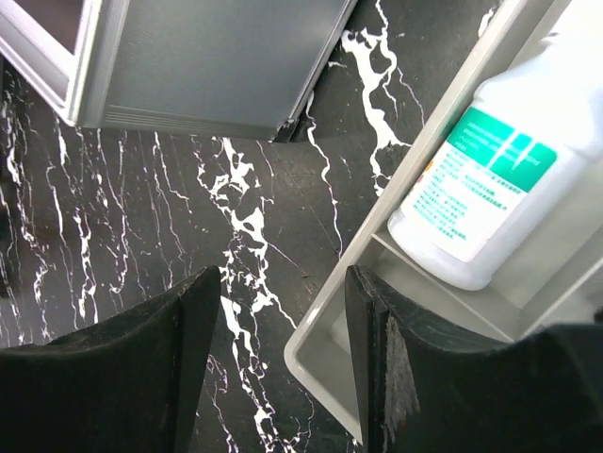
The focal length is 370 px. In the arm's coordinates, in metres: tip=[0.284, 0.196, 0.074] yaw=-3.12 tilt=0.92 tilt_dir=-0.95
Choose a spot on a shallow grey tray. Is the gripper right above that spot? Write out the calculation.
Shallow grey tray: at (424, 156)
Where the gripper would land: (352, 246)
Error right in the picture: about 0.045 m
Error up in the picture: about 0.046 m
Picture right, in the arm's axes = (cos(yaw), sin(yaw)) = (cos(-3.12), sin(-3.12)) = (-1.000, -0.022)
Picture up, in the arm's axes = (-sin(yaw), cos(yaw)) = (0.022, -1.000)
Move = error right * picture right + error up * picture up = 0.045 * (-1.000, -0.022) + 0.046 * (0.022, -1.000) = (-0.044, -0.047) m
New position = tip + move = (0.284, 0.196) + (-0.044, -0.047) = (0.240, 0.149) m
Length of the move = sqrt((-0.044)^2 + (-0.047)^2) = 0.064 m
Lined up (within 0.02 m)? 0.064 >= 0.02, so no
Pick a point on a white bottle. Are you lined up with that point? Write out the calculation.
White bottle: at (490, 180)
Where the gripper would land: (352, 246)
Error right in the picture: about 0.071 m
Error up in the picture: about 0.037 m
Picture right, in the arm's axes = (cos(yaw), sin(yaw)) = (cos(-3.12), sin(-3.12)) = (-1.000, -0.022)
Picture up, in the arm's axes = (-sin(yaw), cos(yaw)) = (0.022, -1.000)
Move = error right * picture right + error up * picture up = 0.071 * (-1.000, -0.022) + 0.037 * (0.022, -1.000) = (-0.070, -0.039) m
New position = tip + move = (0.284, 0.196) + (-0.070, -0.039) = (0.214, 0.157) m
Length of the move = sqrt((-0.070)^2 + (-0.039)^2) = 0.080 m
Lined up (within 0.02 m)? 0.080 >= 0.02, so no
